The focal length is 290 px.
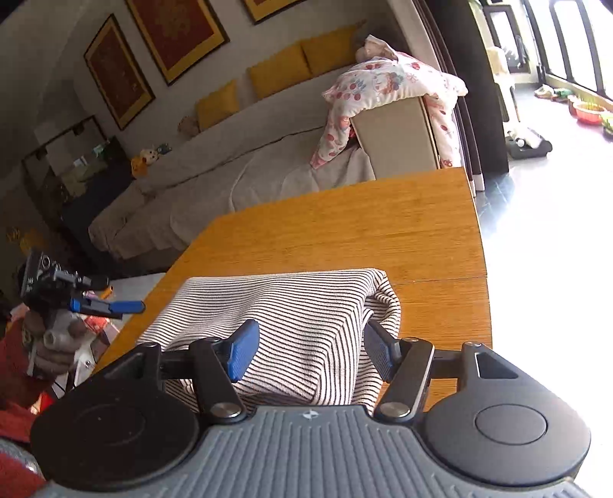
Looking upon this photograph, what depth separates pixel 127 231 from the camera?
5.940ft

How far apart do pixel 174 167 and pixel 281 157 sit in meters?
1.326

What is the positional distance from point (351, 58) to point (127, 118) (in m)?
2.176

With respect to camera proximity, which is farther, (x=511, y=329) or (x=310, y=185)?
(x=310, y=185)

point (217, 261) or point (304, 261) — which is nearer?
point (304, 261)

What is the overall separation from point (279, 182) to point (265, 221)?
1.848ft

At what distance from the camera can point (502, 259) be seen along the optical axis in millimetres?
870

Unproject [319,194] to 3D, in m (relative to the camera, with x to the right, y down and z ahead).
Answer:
(0.019, -0.128, 0.552)

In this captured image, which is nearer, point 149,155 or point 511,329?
point 511,329

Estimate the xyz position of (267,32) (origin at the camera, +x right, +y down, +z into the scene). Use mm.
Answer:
(-266, -1407, 1343)

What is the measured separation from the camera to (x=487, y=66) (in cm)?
89.1

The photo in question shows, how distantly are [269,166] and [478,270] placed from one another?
106.0 centimetres

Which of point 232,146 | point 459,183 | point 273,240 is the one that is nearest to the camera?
point 459,183

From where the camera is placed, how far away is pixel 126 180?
234.9 cm

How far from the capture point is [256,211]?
2.034ft

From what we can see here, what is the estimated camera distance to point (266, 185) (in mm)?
1110

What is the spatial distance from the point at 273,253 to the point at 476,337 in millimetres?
323

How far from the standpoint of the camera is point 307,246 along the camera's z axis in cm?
42.4

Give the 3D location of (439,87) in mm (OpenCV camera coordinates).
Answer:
(381, -507, 668)

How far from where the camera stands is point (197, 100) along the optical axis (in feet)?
5.905

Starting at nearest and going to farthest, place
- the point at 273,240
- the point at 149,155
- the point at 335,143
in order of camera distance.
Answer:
the point at 273,240
the point at 335,143
the point at 149,155

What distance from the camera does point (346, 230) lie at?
0.415 m

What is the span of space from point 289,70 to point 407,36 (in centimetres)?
83.9
